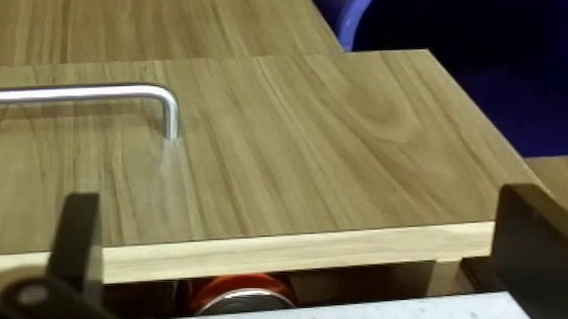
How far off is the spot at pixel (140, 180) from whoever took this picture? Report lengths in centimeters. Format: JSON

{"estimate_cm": 32.5}

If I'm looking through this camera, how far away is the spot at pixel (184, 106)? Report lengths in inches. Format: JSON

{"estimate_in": 14.8}

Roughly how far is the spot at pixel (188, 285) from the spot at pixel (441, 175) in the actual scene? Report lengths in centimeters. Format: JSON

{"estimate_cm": 12.6}

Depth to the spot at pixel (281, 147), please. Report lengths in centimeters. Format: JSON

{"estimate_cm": 35.4}

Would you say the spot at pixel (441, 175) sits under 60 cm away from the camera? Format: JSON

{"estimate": true}

